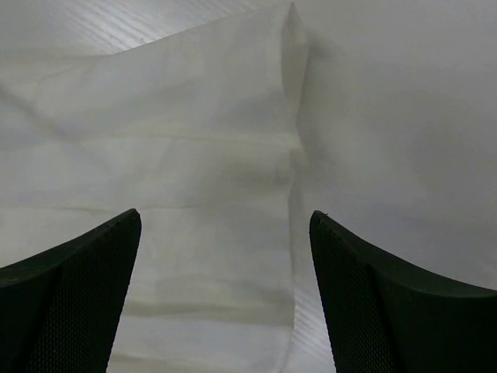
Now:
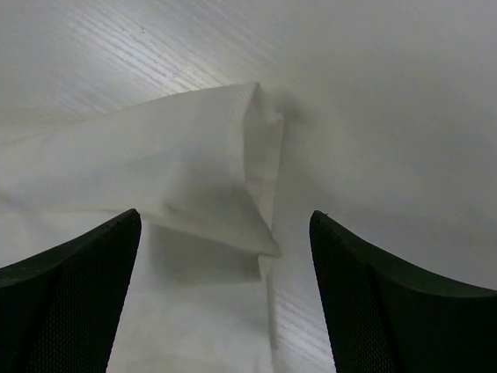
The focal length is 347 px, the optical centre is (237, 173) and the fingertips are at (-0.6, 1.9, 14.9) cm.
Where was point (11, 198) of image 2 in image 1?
[55, 126]
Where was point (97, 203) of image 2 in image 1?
[134, 128]
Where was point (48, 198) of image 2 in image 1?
[89, 125]
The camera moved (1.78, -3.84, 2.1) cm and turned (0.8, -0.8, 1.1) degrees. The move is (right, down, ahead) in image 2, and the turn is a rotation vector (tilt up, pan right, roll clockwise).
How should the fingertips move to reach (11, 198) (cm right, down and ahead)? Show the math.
In image 1: (55, 126)
Lens distortion: small
With the camera's turn undone = (55, 126) rotated by (-0.8, 0.8, -1.1) degrees = (61, 135)
Parallax in y = 135 − 198 = -63 px
Pixels from centre = 135 − 173 = -38 px
Depth = (focal length × move down − pixels from centre × move ahead) / parallax = (347 × (-3.84) − (-38) × 2.1) / (-63) = (-1332.48 − (-79.8)) / (-63) = -1252.68 / (-63) = 19.9 cm
Right of the camera ≈ -13.2 cm
Down from the camera ≈ 1.4 cm
Offset = (right, down, depth) − fingertips = (-13.2, 1.4, 19.9) − (-0.6, 1.9, 14.9) = (-12.6, -0.5, 5.0) cm
Would the fingertips close on that exact spot? no
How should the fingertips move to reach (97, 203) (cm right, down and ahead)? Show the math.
In image 1: (134, 128)
Lens distortion: small
With the camera's turn undone = (134, 128) rotated by (-0.8, 0.8, -1.1) degrees = (139, 135)
Parallax in y = 135 − 203 = -68 px
Pixels from centre = 135 − 173 = -38 px
Depth = (focal length × move down − pixels from centre × move ahead) / parallax = (347 × (-3.84) − (-38) × 2.1) / (-68) = (-1332.48 − (-79.8)) / (-68) = -1252.68 / (-68) = 18.4 cm
Right of the camera = (x − centre x) × depth / focal length = (97 − 237) × 18.4 / 347 = -7.4 cm
Down from the camera = (y − centre y) × depth / focal length = (203 − 173) × 18.4 / 347 = 1.6 cm
Offset = (right, down, depth) − fingertips = (-7.4, 1.6, 18.4) − (-0.6, 1.9, 14.9) = (-6.8, -0.3, 3.5) cm
Would the fingertips close on that exact spot? no
